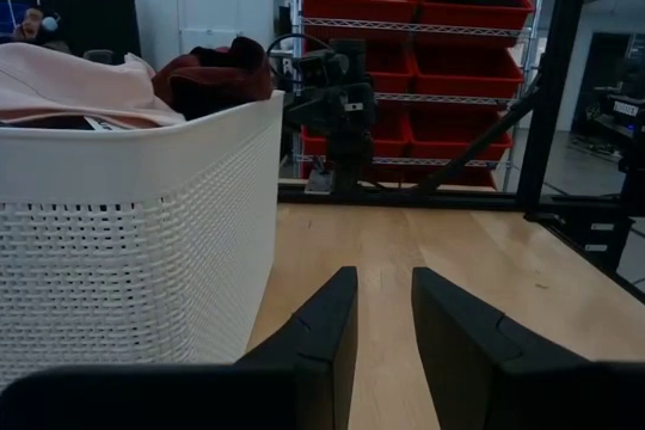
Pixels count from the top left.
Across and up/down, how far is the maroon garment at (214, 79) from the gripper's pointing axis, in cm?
The gripper should go 10.5 cm left and 5.5 cm up.

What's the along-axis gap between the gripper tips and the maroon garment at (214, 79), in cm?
17.9 cm along the approach axis.

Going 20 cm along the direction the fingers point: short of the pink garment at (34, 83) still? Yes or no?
No.

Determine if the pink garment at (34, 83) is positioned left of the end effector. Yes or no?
Yes.

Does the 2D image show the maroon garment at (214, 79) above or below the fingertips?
In the 2D image, the maroon garment at (214, 79) is above the fingertips.

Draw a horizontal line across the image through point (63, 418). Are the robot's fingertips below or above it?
In the image, the robot's fingertips are above point (63, 418).

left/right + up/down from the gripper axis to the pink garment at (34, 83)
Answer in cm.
The sideways and vertical offset from the gripper's axis to the pink garment at (34, 83) is 18.7 cm left and 5.4 cm up.

